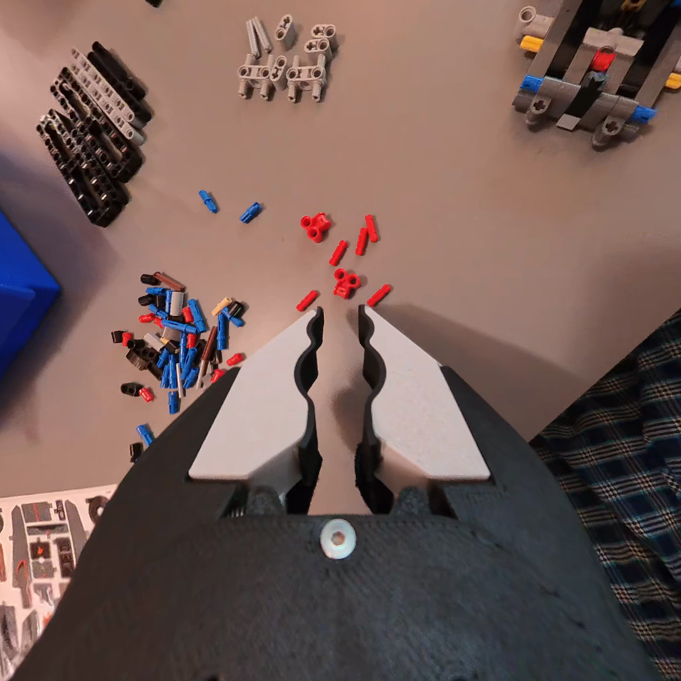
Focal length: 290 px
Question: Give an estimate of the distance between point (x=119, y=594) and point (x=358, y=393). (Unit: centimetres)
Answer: I'd say 13.4 cm.

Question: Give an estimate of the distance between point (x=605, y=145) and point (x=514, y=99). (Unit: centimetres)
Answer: I'd say 4.9 cm.

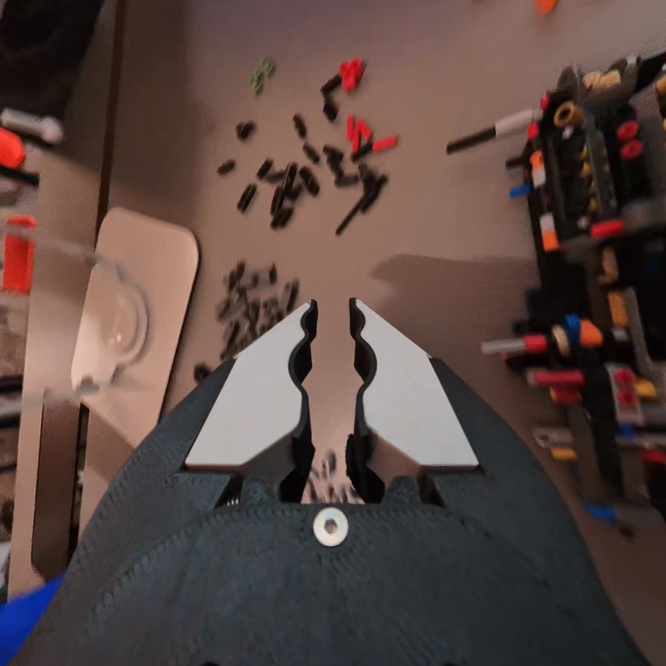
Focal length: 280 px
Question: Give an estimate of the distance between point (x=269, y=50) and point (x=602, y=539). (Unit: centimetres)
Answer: I'd say 39.4 cm.

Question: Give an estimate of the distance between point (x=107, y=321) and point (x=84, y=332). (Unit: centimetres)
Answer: I'd say 6.4 cm.

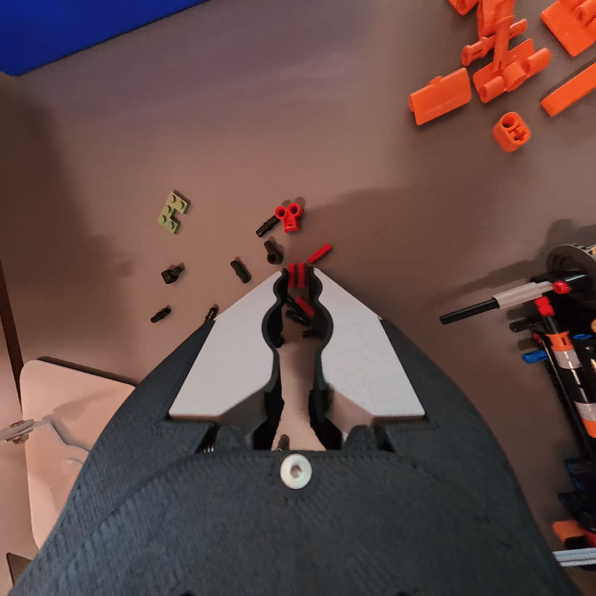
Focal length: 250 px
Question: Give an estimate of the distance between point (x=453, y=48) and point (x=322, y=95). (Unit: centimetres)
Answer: I'd say 6.4 cm.

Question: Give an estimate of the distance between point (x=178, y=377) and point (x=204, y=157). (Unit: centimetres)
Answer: I'd say 15.1 cm.

